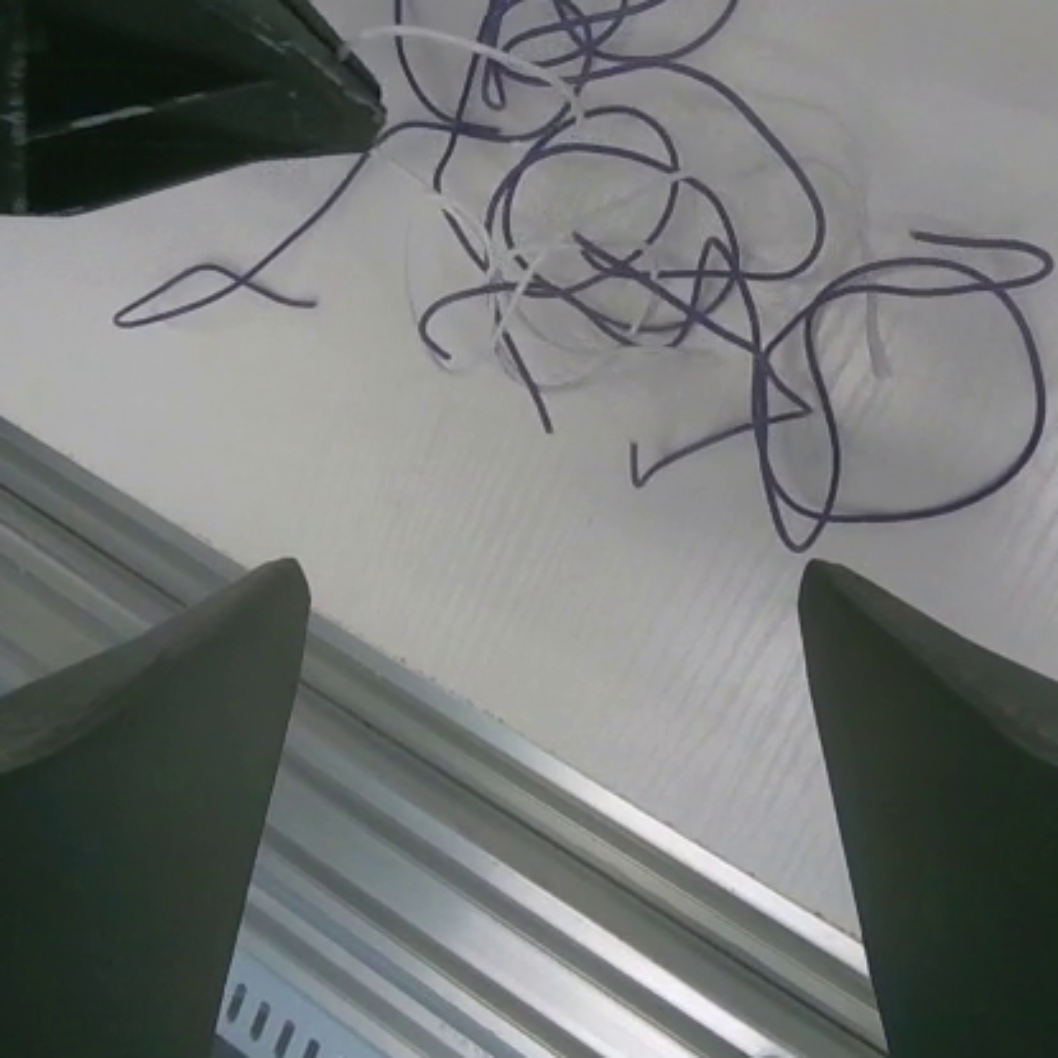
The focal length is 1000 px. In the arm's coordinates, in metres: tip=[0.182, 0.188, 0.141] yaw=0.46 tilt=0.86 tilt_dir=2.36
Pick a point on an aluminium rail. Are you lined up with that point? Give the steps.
Aluminium rail: pixel (500, 873)
Where the gripper would land if lowered straight down: (721, 503)
Offset right in the image ≈ -0.069 m
Offset up in the image ≈ -0.120 m
Image right, in the arm's axes = (cos(yaw), sin(yaw)) = (cos(0.46), sin(0.46)) = (0.896, 0.444)
Image up, in the arm's axes = (-sin(yaw), cos(yaw)) = (-0.444, 0.896)
Move = offset right · image right + offset up · image up = -0.069 · (0.896, 0.444) + (-0.120) · (-0.444, 0.896) = (-0.009, -0.138) m
Target = tip + move = (0.182, 0.188) + (-0.009, -0.138) = (0.173, 0.050) m
Distance to move = √((-0.009)² + (-0.138)²) = 0.138 m
Lined up (within 0.02 m)? 0.138 ≥ 0.02, so no
